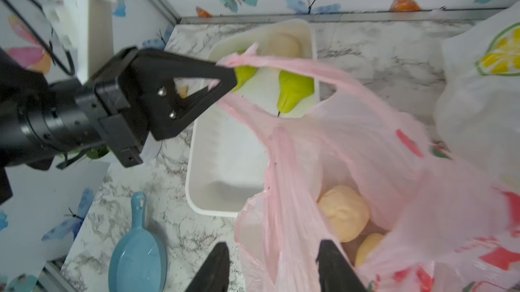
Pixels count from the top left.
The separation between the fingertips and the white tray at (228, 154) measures 384 mm.
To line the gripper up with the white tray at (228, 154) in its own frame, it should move 88 mm left and 166 mm down.
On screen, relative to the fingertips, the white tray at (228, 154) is higher.
